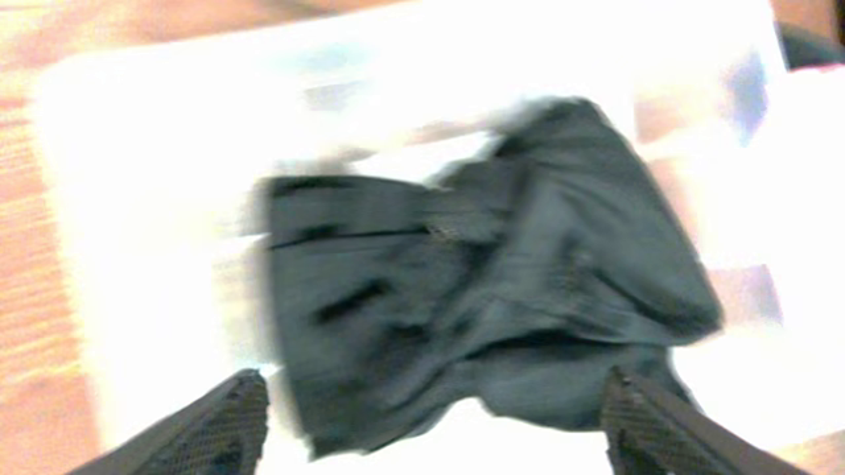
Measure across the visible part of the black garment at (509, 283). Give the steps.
Real span ≈ 29.8 cm
Edge pixels: (281, 346), (683, 236)
Apparent span = sqrt((683 - 281)^2 + (346 - 236)^2) = 417 px
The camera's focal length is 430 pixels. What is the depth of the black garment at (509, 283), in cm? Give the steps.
Depth = focal length * real span / apparent span = 430 * 29.8 / 417 = 30.7 cm
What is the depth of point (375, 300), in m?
0.304
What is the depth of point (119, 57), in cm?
34.1
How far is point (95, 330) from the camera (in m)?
0.323
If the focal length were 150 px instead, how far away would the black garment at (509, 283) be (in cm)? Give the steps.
Depth = focal length * real span / apparent span = 150 * 29.8 / 417 = 10.7 cm
